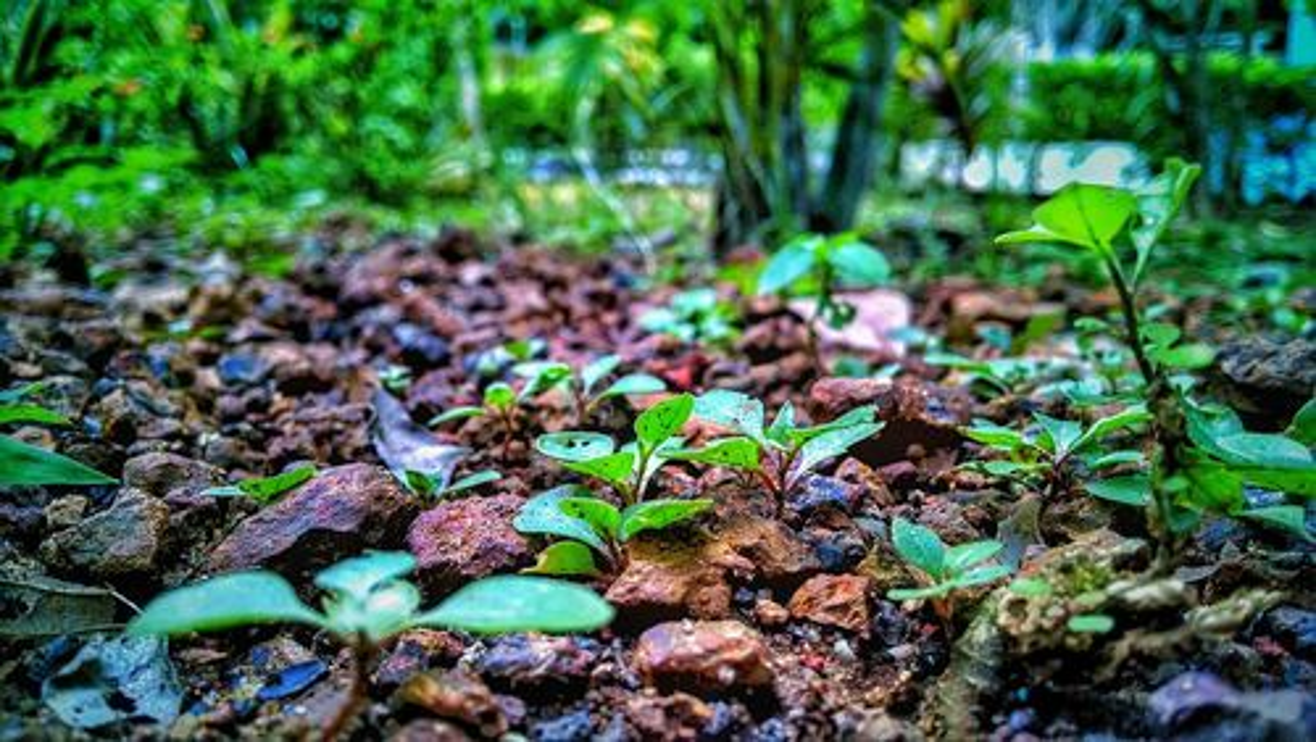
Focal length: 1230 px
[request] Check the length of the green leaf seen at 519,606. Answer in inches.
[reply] 1.2 inches.
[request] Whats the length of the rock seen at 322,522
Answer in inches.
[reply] 1.7 inches.
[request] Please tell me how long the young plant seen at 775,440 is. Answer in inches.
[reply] 1.7 inches.
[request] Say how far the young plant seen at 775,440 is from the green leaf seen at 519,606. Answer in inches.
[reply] 3.1 inches.
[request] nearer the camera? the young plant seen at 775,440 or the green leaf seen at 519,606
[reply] The green leaf.
